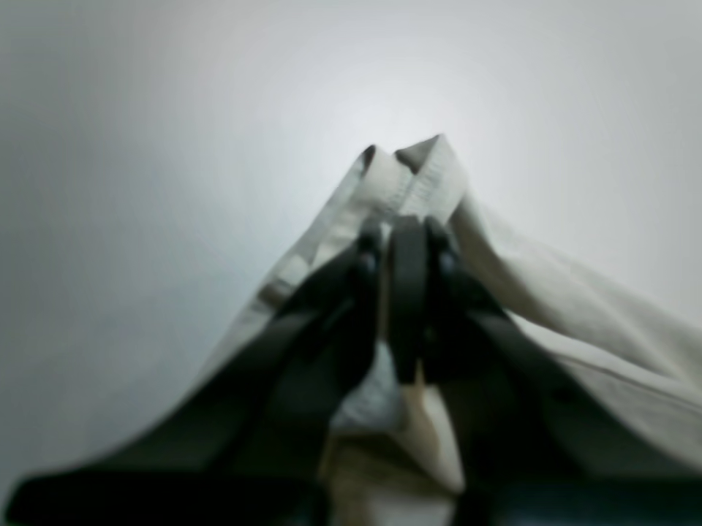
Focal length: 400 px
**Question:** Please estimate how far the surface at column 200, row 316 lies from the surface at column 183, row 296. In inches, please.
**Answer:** 0.4 inches

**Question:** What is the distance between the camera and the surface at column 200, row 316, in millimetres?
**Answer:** 157 millimetres

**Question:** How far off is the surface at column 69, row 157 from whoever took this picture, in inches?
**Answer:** 6.4 inches

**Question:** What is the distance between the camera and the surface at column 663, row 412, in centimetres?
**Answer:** 15.6 centimetres

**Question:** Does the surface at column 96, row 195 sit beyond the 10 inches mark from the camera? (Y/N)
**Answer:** N

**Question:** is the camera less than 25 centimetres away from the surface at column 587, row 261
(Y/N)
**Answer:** Y

